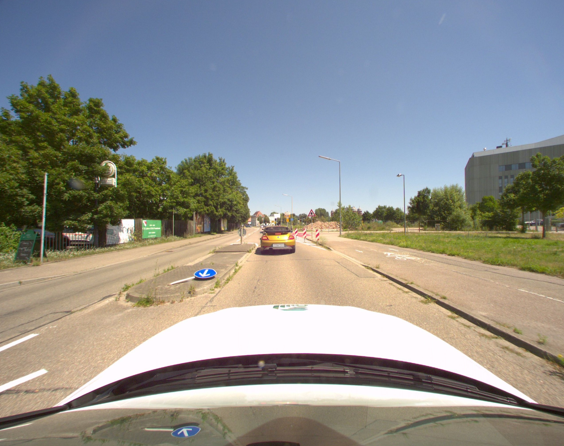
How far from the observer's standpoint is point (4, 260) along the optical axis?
26.7ft

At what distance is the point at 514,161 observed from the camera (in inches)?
2568

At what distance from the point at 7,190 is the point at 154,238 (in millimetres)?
9578

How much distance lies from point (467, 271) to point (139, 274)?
10096 mm

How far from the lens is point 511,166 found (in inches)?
2584

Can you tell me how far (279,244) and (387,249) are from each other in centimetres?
571

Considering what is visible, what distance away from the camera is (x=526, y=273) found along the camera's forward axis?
17.7ft

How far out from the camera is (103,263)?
9.63 metres

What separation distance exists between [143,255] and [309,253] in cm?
904

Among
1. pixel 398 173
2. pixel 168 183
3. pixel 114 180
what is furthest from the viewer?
pixel 398 173

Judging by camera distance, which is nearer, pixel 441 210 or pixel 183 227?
pixel 183 227

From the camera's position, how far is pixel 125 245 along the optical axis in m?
14.3

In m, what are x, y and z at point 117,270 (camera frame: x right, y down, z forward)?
(-6.01, 1.70, 7.98)

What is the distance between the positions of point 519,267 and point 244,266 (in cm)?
854

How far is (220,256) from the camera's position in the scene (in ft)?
35.4

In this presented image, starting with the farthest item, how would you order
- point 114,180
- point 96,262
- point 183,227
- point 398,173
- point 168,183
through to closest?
point 398,173 → point 183,227 → point 168,183 → point 114,180 → point 96,262

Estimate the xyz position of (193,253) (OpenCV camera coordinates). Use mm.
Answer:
(-4964, 1688, 12126)

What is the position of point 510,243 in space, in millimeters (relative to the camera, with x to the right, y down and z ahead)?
(13254, 1197, 12066)

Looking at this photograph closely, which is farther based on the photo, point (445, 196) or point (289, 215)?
point (289, 215)

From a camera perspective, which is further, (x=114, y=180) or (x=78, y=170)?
(x=114, y=180)

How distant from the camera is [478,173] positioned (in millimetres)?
70227

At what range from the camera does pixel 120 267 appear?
8.66 m

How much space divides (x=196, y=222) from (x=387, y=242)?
22.3 metres
